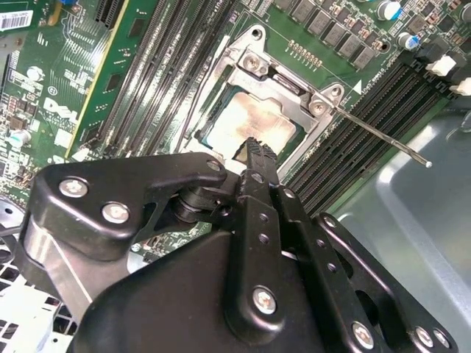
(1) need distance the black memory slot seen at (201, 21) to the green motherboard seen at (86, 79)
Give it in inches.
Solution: 2.9 inches
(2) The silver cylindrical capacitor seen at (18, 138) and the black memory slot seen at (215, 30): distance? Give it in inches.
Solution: 5.3 inches
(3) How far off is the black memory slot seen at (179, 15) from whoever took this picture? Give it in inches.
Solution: 5.7 inches
